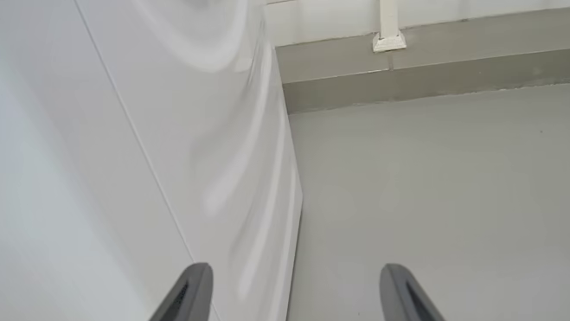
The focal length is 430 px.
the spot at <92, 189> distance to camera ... 7 inches
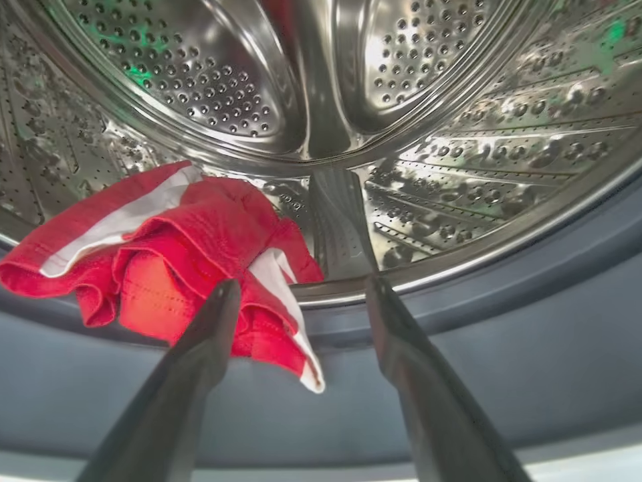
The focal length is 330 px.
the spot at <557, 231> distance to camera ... 6 inches
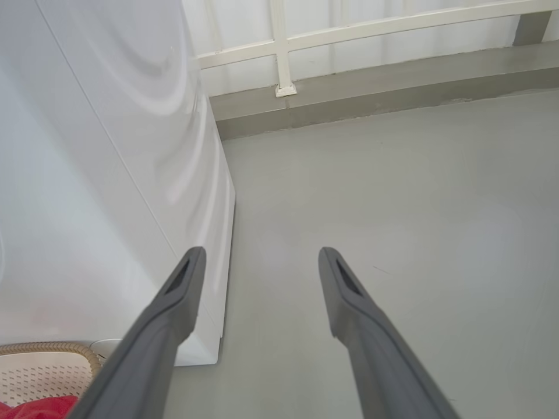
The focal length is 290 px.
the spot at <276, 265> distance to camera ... 22 inches
